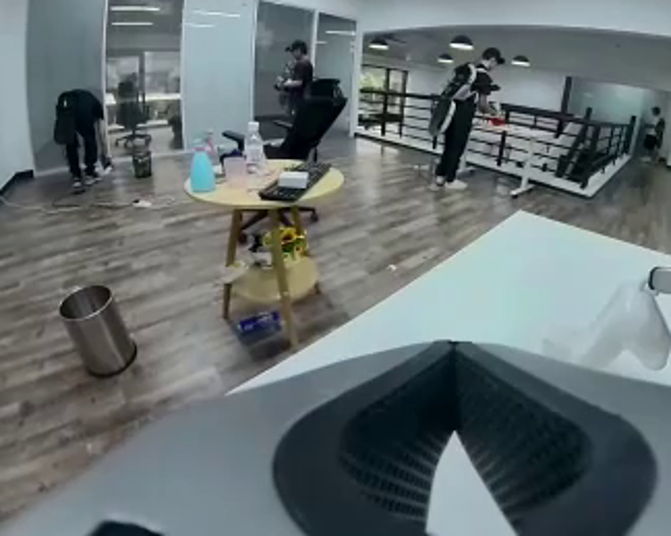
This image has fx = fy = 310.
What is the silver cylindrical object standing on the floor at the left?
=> A metal trash can
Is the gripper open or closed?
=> The gripper's dark fingers meet at the tip, so it looks closed.
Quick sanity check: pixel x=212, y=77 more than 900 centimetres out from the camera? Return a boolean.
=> False
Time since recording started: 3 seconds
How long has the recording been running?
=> The recording has been running for 3 seconds.
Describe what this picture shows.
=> A gripper is in the foreground beside a white tabletop, with a small round wooden table, an office chair and several people in a wood-floored office behind it.
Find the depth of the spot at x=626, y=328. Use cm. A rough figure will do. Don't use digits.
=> Twenty-three centimetres.
